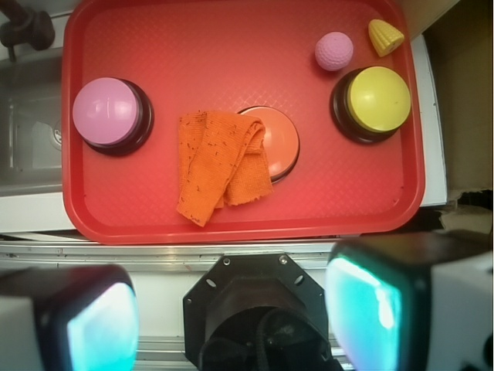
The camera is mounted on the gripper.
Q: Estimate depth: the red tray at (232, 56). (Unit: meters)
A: 0.302 meters.
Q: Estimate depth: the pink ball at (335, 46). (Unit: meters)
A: 0.273 meters.
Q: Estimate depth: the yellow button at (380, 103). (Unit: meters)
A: 0.268 meters.
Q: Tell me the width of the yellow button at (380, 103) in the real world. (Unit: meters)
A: 0.073 meters.
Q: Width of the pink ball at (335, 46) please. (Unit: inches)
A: 1.6 inches.
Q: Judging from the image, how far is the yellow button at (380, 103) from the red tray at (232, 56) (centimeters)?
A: 17.7 centimeters.
